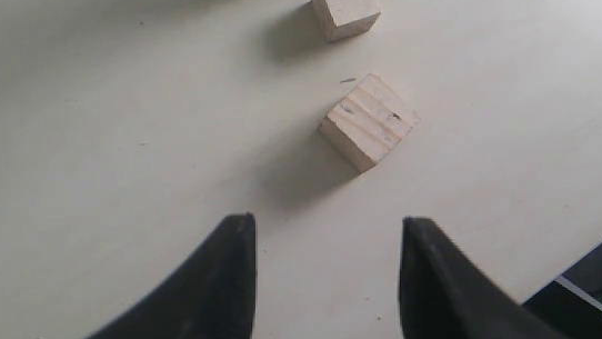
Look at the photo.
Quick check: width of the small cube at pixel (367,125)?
6.1 centimeters

